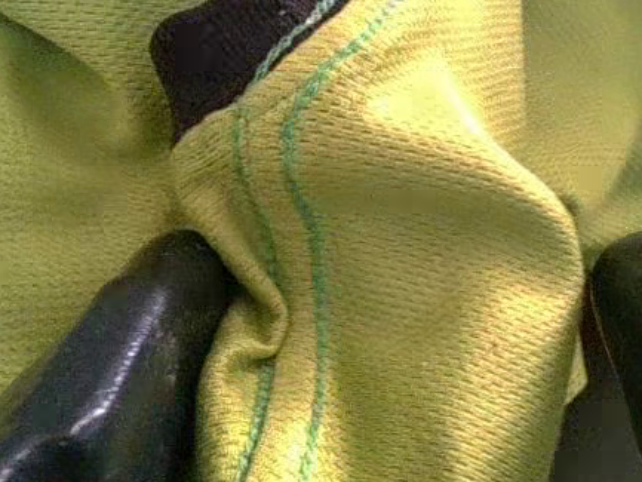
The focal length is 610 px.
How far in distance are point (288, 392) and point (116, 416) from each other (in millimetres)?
25

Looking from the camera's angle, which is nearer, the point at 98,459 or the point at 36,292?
the point at 98,459

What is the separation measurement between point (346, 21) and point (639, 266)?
0.054 metres

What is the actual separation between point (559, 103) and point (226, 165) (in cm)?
8.1

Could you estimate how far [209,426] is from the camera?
0.076 meters

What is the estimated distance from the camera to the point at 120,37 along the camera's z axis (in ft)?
0.300

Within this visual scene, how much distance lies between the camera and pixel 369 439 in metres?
0.080

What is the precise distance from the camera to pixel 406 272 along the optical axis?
0.086 metres

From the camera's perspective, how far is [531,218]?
0.273 feet

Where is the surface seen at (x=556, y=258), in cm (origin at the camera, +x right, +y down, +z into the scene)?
(3.4, 0.3, 8.5)

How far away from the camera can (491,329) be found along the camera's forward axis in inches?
3.21

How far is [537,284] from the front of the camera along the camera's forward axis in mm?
84

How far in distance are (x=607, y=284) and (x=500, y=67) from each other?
0.043 meters

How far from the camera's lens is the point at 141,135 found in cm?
9.5

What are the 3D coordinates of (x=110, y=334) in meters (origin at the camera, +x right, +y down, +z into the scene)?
(-0.023, 0.010, 0.069)
